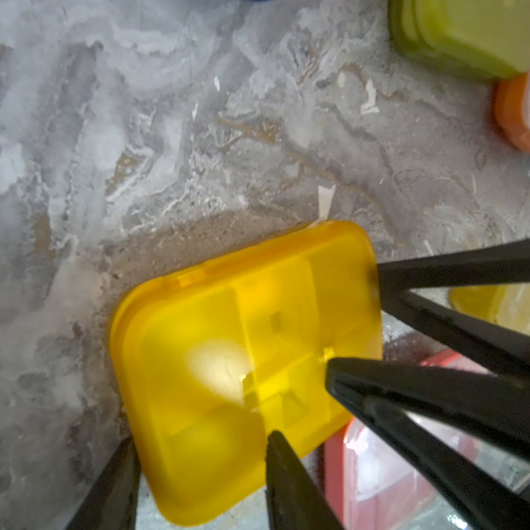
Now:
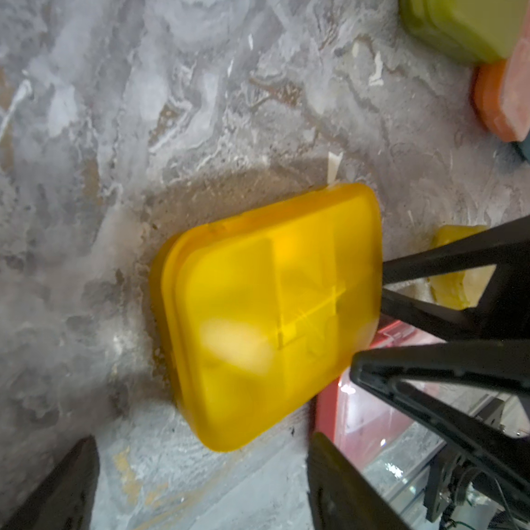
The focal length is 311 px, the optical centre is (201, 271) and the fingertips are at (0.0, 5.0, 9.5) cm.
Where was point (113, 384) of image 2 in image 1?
[73, 445]
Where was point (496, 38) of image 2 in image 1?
[507, 52]
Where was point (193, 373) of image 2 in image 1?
[148, 437]
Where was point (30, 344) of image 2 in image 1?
out of view
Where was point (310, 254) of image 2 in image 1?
[291, 299]
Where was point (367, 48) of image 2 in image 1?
[356, 77]
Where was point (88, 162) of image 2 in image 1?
[38, 216]
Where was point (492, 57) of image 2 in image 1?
[508, 72]
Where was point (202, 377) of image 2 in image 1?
[160, 442]
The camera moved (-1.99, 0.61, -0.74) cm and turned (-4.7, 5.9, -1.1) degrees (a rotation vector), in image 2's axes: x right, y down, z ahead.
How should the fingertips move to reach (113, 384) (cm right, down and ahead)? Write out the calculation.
Match in image 1: (73, 445)
Lens distortion: small
Without the rotation = (73, 445) rotated by (4.7, -5.9, 1.1) degrees = (37, 418)
Disparity in x = 37 - 113 = -76 px
Pixels from centre = 37 - 201 = -164 px
Depth = (focal length * move right - pixels from centre * move ahead) / disparity = (311 * (-1.99) - (-164) * (-0.74)) / (-76) = (-618.89 - 121.36) / (-76) = -740.25 / (-76) = 9.7 cm
Right of the camera ~ -2.7 cm
Down from the camera ~ 3.3 cm
From the fingertips = (right, down, depth) - fingertips = (-2.7, 3.3, 9.7) - (0.0, 5.0, 9.5) = (-2.7, -1.7, 0.2) cm
Would the fingertips close on that exact spot? maybe
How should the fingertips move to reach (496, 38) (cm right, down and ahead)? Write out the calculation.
Match in image 1: (507, 52)
Lens distortion: small
Without the rotation = (507, 52) rotated by (4.7, -5.9, 1.1) degrees = (469, 40)
Disparity in x = 469 - 496 = -27 px
Pixels from centre = 469 - 201 = 268 px
Depth = (focal length * move right - pixels from centre * move ahead) / disparity = (311 * (-1.99) - 268 * (-0.74)) / (-27) = (-618.89 - (-198.32)) / (-27) = -420.57 / (-27) = 15.6 cm
Right of the camera ~ 14.8 cm
Down from the camera ~ -11.0 cm
From the fingertips = (right, down, depth) - fingertips = (14.8, -11.0, 15.6) - (0.0, 5.0, 9.5) = (14.8, -16.0, 6.1) cm
Would the fingertips close on that exact spot? no
